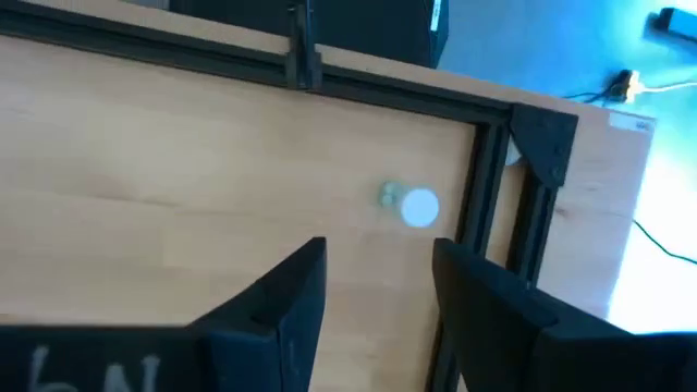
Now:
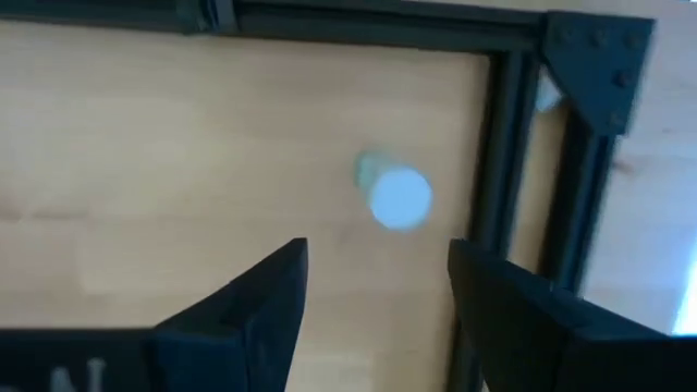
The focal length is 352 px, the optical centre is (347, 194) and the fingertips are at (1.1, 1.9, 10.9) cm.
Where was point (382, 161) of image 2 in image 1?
[400, 188]
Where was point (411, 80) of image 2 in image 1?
[424, 135]
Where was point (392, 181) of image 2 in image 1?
[405, 203]
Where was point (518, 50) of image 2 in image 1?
[495, 124]
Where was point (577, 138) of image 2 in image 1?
[531, 186]
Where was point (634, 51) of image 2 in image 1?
[566, 133]
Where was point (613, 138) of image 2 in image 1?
[555, 188]
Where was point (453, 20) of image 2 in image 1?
[456, 101]
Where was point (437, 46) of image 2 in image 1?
[446, 115]
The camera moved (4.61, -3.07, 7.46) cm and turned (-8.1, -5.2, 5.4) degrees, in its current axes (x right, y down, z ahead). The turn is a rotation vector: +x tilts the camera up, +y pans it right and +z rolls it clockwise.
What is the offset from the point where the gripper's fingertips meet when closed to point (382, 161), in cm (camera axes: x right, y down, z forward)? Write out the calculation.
Same point in image 1: (400, 188)
Lens distortion: small
With the camera's turn undone = (400, 188) rotated by (8.1, 5.2, -5.4) degrees = (431, 131)
Disparity in x = 431 − 382 = 49 px
Pixels from centre = 431 − 347 = 84 px
Depth = (focal length × move right − pixels from centre × move ahead) / disparity = (352 × 4.61 − 84 × 7.46) / 49 = (1622.72 − 626.64) / 49 = 996.08 / 49 = 20.3 cm
Right of the camera = (x − centre x) × depth / focal length = (382 − 347) × 20.3 / 352 = 2.0 cm
Down from the camera = (y − centre y) × depth / focal length = (161 − 194) × 20.3 / 352 = -1.9 cm
Offset = (right, down, depth) − fingertips = (2.0, -1.9, 20.3) − (1.1, 1.9, 10.9) = (0.9, -3.8, 9.4) cm
Between the fingers? no
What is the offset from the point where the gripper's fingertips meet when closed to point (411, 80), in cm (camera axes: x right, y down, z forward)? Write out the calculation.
Same point in image 1: (424, 135)
Lens distortion: small
With the camera's turn undone = (424, 135) rotated by (8.1, 5.2, -5.4) degrees = (453, 71)
Disparity in x = 453 − 411 = 42 px
Pixels from centre = 453 − 347 = 106 px
Depth = (focal length × move right − pixels from centre × move ahead) / disparity = (352 × 4.61 − 106 × 7.46) / 42 = (1622.72 − 790.76) / 42 = 831.96 / 42 = 19.8 cm
Right of the camera = (x − centre x) × depth / focal length = (411 − 347) × 19.8 / 352 = 3.6 cm
Down from the camera = (y − centre y) × depth / focal length = (80 − 194) × 19.8 / 352 = -6.4 cm
Offset = (right, down, depth) − fingertips = (3.6, -6.4, 19.8) − (1.1, 1.9, 10.9) = (2.5, -8.3, 8.9) cm
Between the fingers? no
